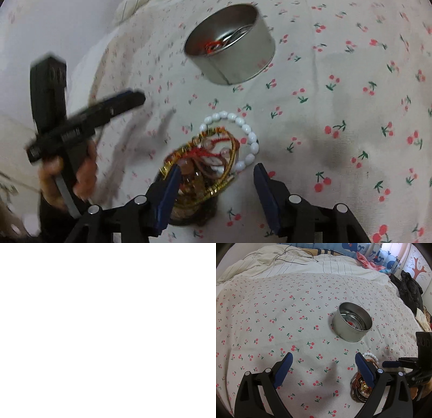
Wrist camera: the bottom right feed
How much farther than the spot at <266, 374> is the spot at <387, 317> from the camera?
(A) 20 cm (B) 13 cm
A
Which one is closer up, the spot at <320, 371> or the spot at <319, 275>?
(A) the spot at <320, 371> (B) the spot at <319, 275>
A
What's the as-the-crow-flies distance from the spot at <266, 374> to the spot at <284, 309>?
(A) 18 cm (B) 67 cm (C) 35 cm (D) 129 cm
A
